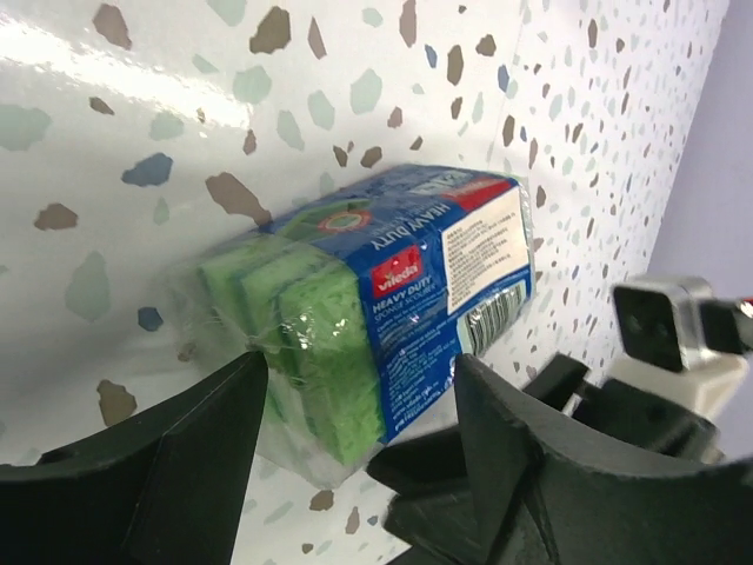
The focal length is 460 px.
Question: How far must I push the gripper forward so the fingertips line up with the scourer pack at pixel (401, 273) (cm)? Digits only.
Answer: 2.0

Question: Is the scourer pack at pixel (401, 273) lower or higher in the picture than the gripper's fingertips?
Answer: higher

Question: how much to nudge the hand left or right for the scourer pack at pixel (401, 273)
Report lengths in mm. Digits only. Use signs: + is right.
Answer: 14

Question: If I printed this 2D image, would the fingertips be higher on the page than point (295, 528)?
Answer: yes

